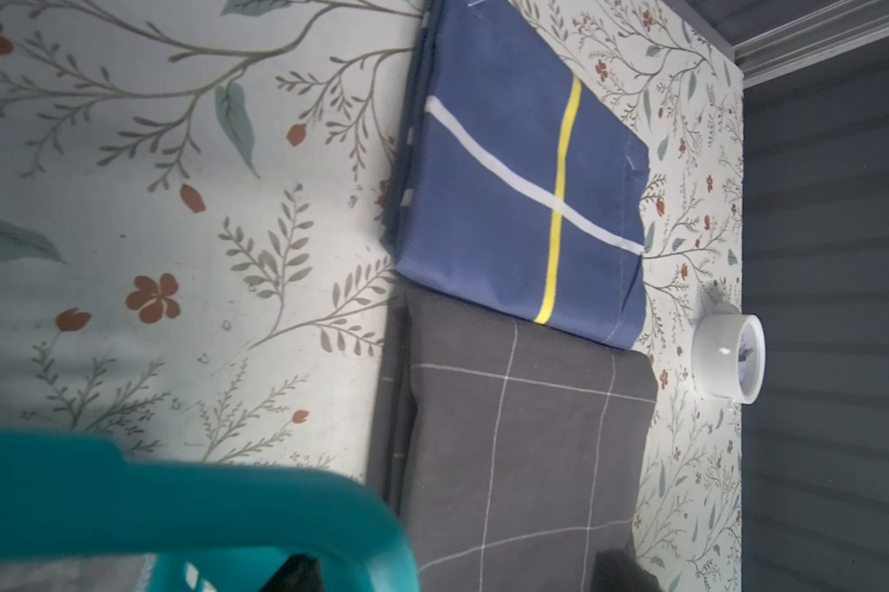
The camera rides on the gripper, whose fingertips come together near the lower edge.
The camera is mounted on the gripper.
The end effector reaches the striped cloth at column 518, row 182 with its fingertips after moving 37 millimetres right, 53 millimetres up and 183 millimetres forward.
